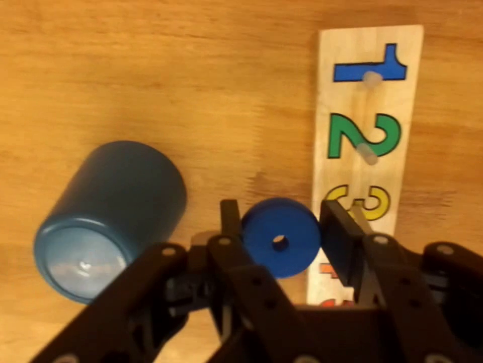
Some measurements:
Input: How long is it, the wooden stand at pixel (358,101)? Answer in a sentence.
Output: Along its longest axis, the wooden stand at pixel (358,101) measures 4.3 in.
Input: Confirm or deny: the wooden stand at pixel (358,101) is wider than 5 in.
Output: no
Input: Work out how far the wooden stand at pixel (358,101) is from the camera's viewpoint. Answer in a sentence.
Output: The photo places the wooden stand at pixel (358,101) at a depth of 8.7 in.
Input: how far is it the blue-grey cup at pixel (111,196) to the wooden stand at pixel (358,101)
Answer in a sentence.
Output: The straight-line distance between the blue-grey cup at pixel (111,196) and the wooden stand at pixel (358,101) is 6.0 in.
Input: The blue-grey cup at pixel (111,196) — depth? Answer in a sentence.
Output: The camera is separated from the blue-grey cup at pixel (111,196) by 7.5 in.
